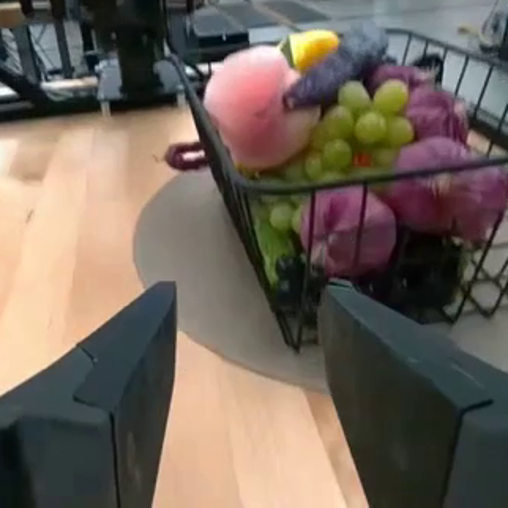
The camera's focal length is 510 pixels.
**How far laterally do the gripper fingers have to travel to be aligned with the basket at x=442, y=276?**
Right: 138 mm.

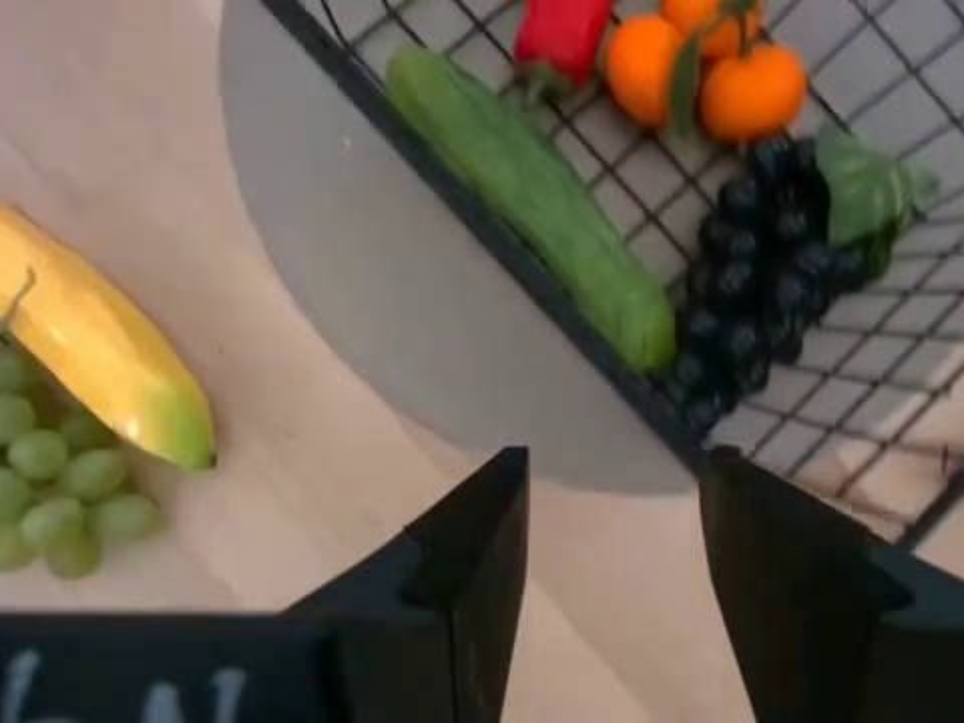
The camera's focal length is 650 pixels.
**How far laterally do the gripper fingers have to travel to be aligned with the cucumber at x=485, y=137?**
Left: 41 mm.

